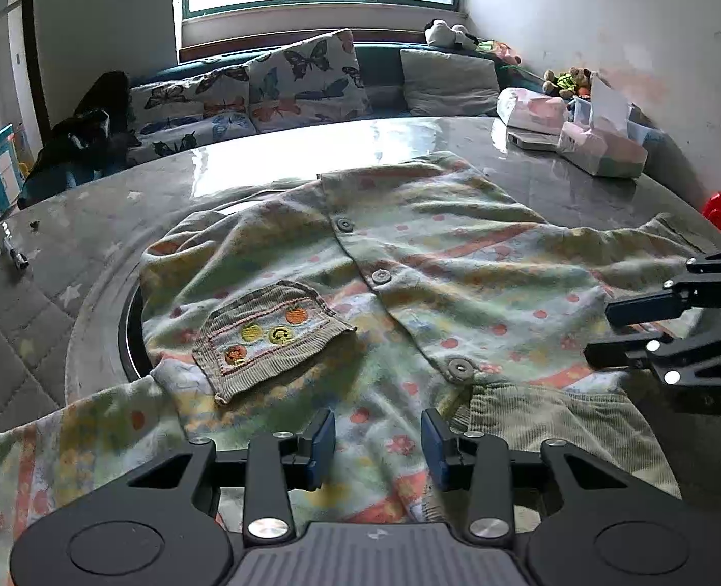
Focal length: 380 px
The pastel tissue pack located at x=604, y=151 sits 40.8cm from the camera.
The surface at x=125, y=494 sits 6.1cm from the camera.
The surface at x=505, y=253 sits 27.0cm from the camera.
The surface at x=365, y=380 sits 17.8cm from the camera.
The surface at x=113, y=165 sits 136.0cm from the camera.
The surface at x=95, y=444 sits 14.5cm from the camera.
